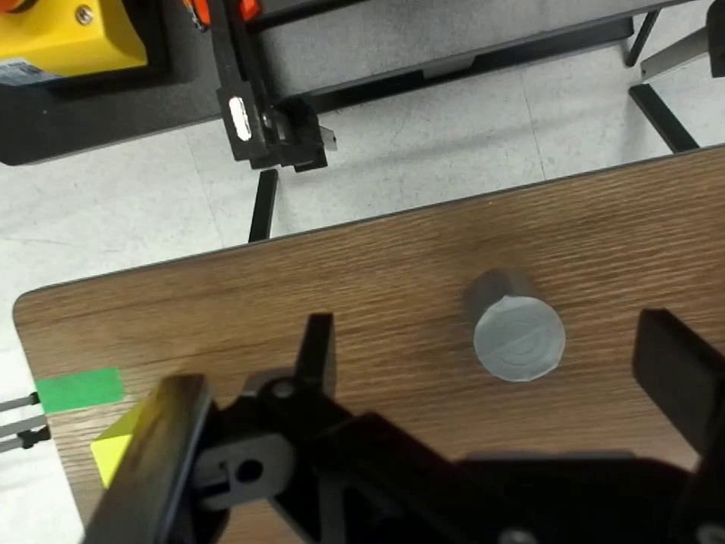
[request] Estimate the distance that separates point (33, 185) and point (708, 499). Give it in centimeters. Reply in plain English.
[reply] About 121.4 cm, straight-line.
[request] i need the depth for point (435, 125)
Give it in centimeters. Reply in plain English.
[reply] It's roughly 94.7 cm from the lens.
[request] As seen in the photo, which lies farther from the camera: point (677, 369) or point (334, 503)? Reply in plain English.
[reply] It's point (677, 369).
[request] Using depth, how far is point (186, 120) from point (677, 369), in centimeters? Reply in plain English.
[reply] Looks like 27.2 cm.
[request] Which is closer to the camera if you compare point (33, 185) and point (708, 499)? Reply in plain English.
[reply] The nearer one is point (708, 499).
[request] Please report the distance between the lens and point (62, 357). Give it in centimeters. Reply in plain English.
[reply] Roughly 36.6 cm.
